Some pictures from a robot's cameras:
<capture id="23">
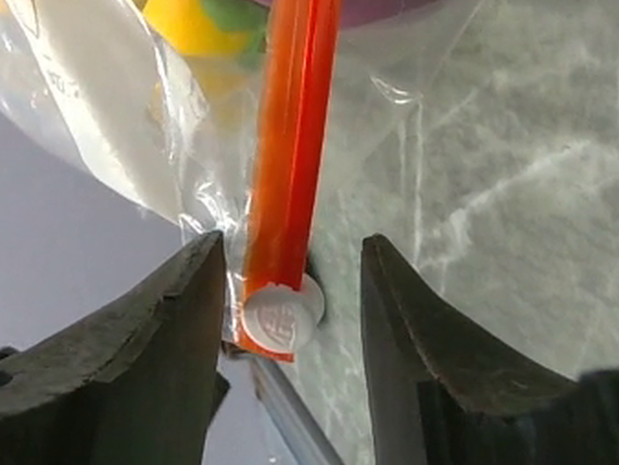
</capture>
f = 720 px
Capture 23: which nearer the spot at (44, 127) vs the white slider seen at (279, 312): white slider seen at (279, 312)
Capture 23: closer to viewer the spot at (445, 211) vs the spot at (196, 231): spot at (196, 231)
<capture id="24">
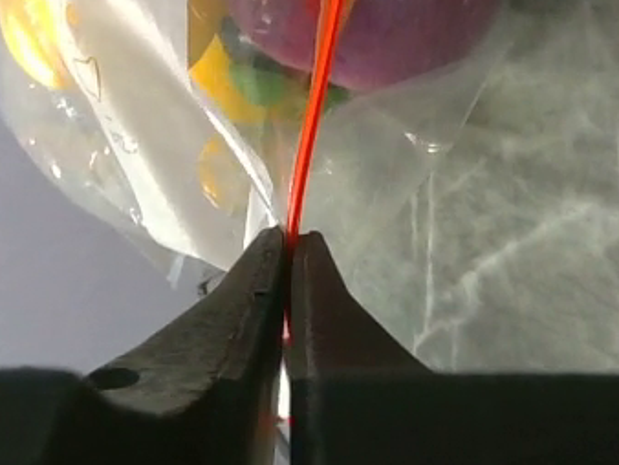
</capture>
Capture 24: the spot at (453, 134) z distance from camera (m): 0.24
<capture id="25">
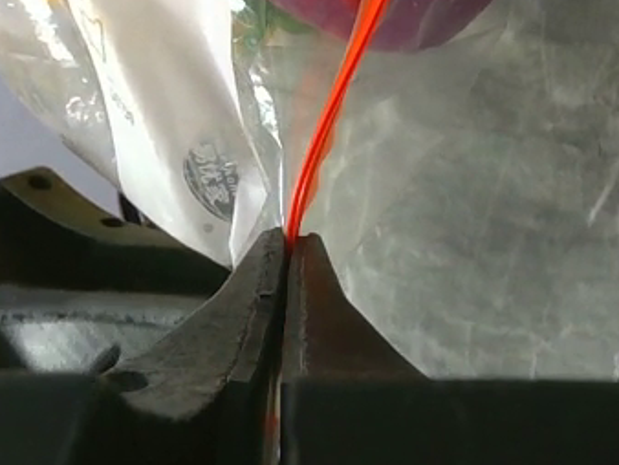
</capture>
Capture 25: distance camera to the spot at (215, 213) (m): 0.16
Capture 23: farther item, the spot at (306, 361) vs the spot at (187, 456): spot at (306, 361)
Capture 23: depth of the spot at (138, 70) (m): 0.16
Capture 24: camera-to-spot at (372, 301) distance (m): 0.36
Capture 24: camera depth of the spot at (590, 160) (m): 0.19
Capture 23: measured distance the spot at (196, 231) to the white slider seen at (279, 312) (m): 0.04
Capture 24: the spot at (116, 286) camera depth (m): 0.66
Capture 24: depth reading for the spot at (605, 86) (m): 0.17
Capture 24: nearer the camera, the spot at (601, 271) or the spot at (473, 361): spot at (601, 271)
